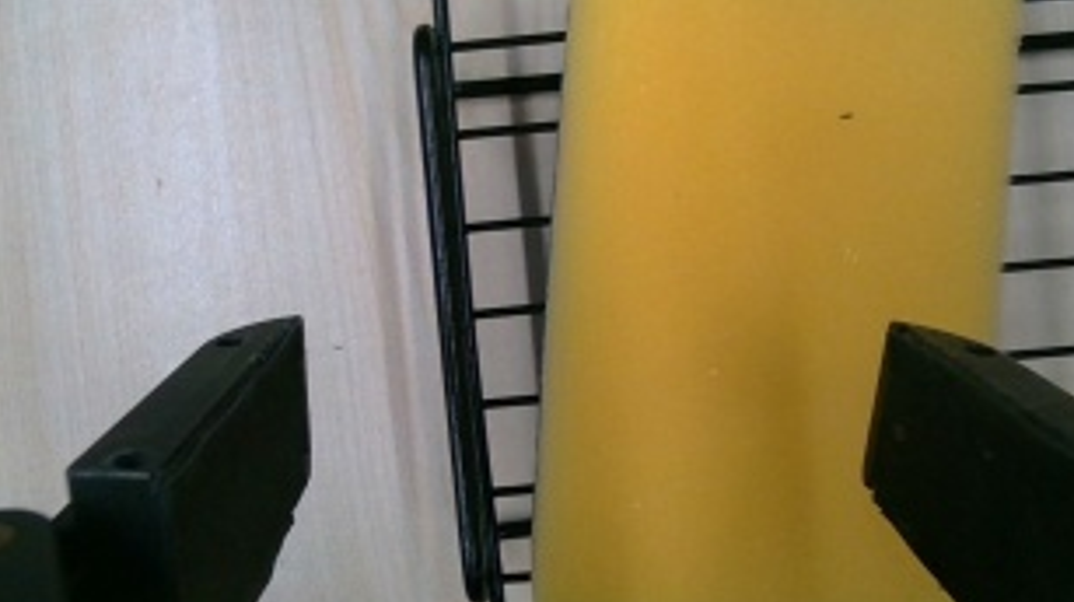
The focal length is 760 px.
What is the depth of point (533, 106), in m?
0.184
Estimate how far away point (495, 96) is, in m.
0.183
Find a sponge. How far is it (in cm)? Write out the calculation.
Pixel: (771, 288)
Opposite edges: (552, 276), (995, 308)
Size in pixels = √((995 - 552)² + (308 - 276)²) = 444 px
Real size ≈ 7.0 cm
Distance = focal length × real size / size in pixels = 760 × 7.0 / 444 = 12.0 cm
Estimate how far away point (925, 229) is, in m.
0.118
